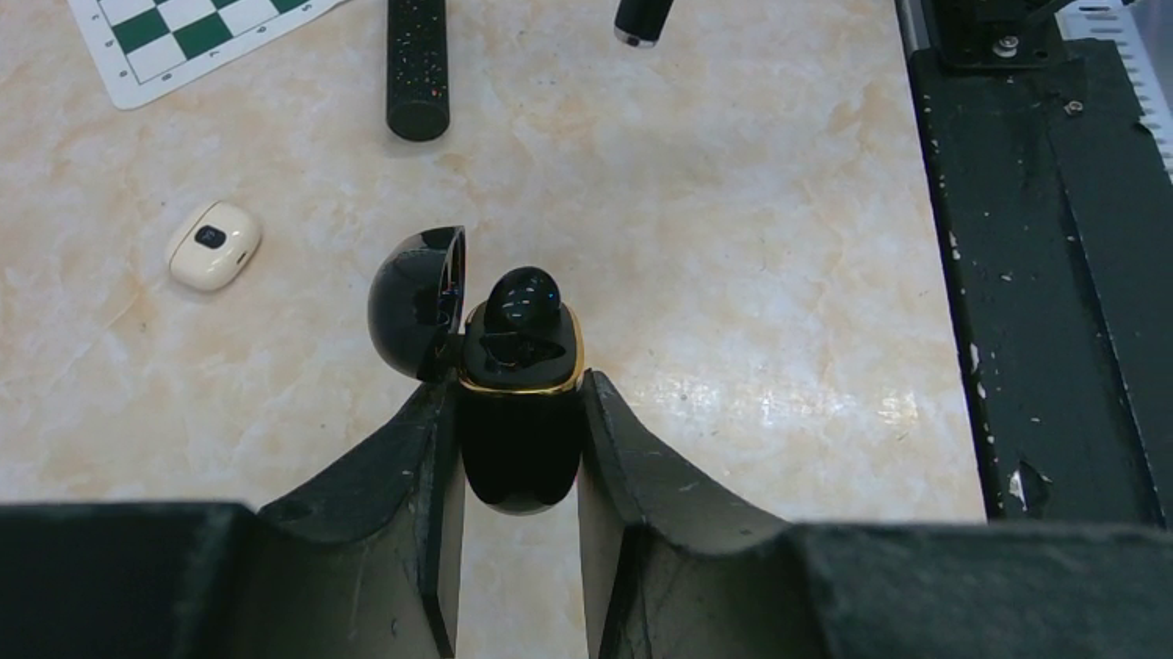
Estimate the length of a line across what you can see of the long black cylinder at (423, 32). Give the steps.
Real span ≈ 3.7 cm
Edge pixels: (387, 32), (445, 32)
Span in pixels = 445 - 387 = 58 px
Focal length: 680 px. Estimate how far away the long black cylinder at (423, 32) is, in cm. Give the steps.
Depth = focal length * real span / span in pixels = 680 * 3.7 / 58 = 43.4 cm
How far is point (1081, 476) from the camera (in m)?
0.301
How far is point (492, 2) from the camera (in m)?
0.482
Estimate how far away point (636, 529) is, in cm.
6.8
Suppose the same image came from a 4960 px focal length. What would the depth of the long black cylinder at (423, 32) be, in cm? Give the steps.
Depth = focal length * real span / span in pixels = 4960 * 3.7 / 58 = 316.4 cm
